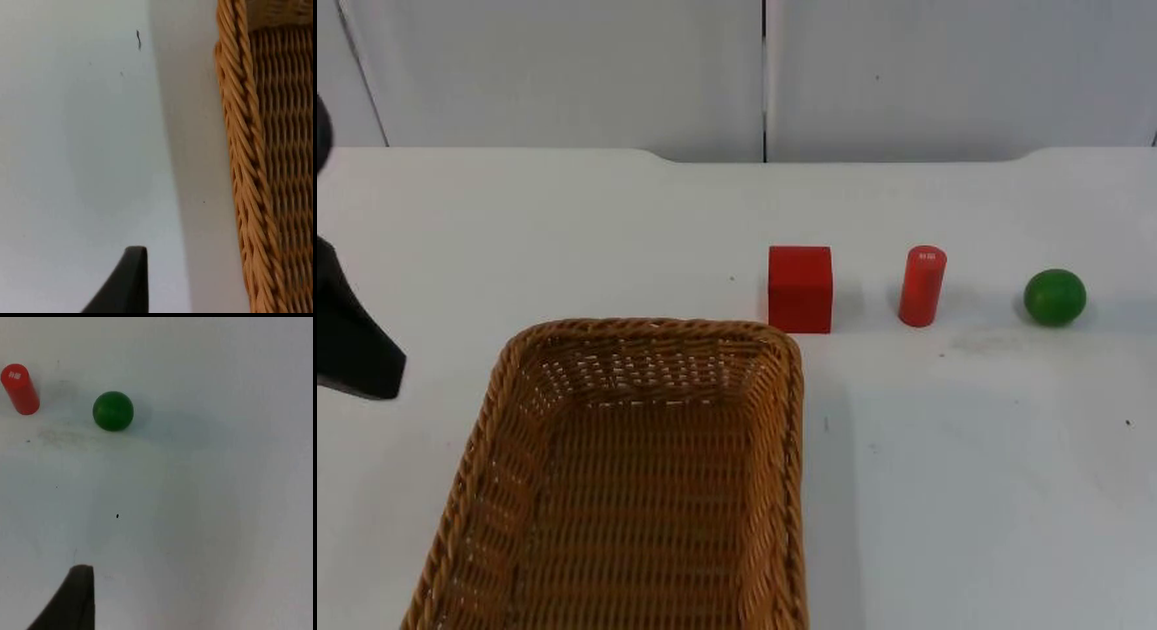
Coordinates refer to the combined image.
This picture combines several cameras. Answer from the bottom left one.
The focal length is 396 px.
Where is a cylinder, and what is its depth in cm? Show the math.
Position in the image: (21, 389)
Edges: (8, 394), (33, 384)
Size in the image = √((33 - 8)² + (394 - 384)²) = 27 px
True size ≈ 2.7 cm
Depth = focal length × true size / size in the image = 396 × 2.7 / 27 = 39.6 cm
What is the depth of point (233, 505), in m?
0.417
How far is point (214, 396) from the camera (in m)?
0.459
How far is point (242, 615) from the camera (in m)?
0.381
